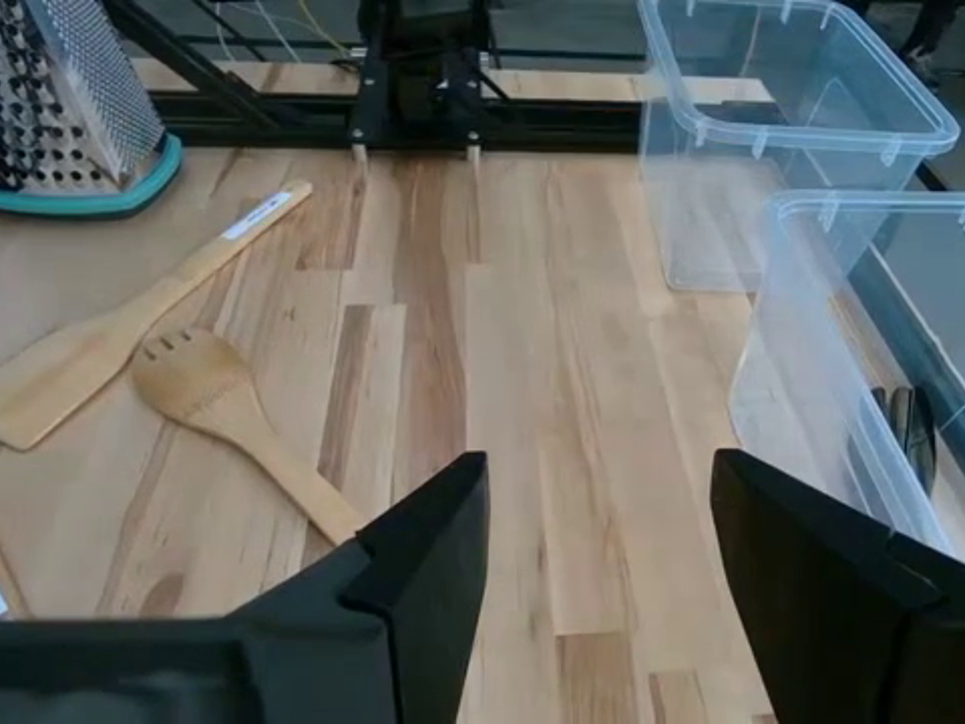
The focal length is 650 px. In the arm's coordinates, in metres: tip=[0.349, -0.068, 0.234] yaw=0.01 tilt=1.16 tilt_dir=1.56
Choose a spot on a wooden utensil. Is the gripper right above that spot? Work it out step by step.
Wooden utensil: pixel (17, 405)
Going straight down, the gripper lands: below the image
Offset right in the image ≈ -0.328 m
Offset up in the image ≈ 0.200 m
Image right, in the arm's axes = (cos(yaw), sin(yaw)) = (cos(0.01), sin(0.01)) = (1.000, 0.010)
Image up, in the arm's axes = (-sin(yaw), cos(yaw)) = (-0.010, 1.000)
Move = offset right × image right + offset up × image up = -0.328 × (1.000, 0.010) + 0.200 × (-0.010, 1.000) = (-0.330, 0.197) m
Goal = tip + move = (0.349, -0.068) + (-0.330, 0.197) = (0.019, 0.129) m
Length of the move = √((-0.330)² + 0.197²) = 0.384 m
Lined up (within 0.02 m)? 0.384 ≥ 0.02, so no
